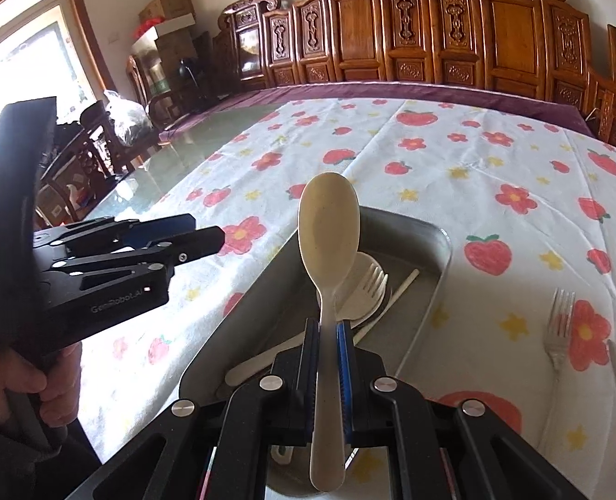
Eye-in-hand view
### Estimate depth: the spot at pixel (130,232). Measure in meters.
0.165 metres

### What's the distance from my viewpoint to the spot at pixel (382,57) (meters)?
1.029 metres

### I want the one farther from the camera, the spot at pixel (382,71) or the spot at pixel (183,39).
The spot at pixel (183,39)

